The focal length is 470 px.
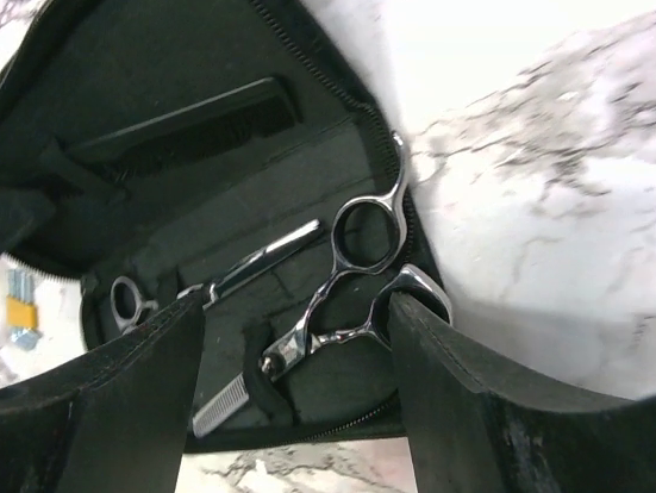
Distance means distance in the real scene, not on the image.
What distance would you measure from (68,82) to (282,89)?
0.266 ft

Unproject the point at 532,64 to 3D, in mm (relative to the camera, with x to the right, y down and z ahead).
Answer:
(55, -49, 127)

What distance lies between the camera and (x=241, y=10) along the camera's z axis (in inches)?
5.54

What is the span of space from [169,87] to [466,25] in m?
0.102

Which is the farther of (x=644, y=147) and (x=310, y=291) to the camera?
(x=310, y=291)

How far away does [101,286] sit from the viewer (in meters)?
0.260

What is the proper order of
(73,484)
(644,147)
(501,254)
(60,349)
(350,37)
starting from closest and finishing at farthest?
(73,484)
(644,147)
(501,254)
(350,37)
(60,349)

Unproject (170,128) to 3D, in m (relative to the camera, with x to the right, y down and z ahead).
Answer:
(-0.061, -0.046, 0.178)

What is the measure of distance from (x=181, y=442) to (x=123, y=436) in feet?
0.130

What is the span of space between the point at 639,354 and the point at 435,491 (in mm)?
65

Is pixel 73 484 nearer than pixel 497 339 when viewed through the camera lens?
Yes

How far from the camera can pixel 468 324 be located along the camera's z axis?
14.5cm

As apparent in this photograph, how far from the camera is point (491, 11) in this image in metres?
0.132

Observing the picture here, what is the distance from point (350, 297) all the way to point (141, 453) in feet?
0.279

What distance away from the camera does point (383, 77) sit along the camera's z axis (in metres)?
0.154

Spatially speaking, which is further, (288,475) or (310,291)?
(288,475)

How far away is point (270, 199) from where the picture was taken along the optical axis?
0.592ft

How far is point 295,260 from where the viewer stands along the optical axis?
17.5 cm

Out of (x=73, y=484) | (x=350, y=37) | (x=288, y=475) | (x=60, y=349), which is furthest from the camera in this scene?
(x=60, y=349)

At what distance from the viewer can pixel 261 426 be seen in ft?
0.640

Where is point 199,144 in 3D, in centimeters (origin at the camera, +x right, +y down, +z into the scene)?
(-5.1, -4.0, 18.2)

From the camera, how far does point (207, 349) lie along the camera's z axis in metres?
0.208
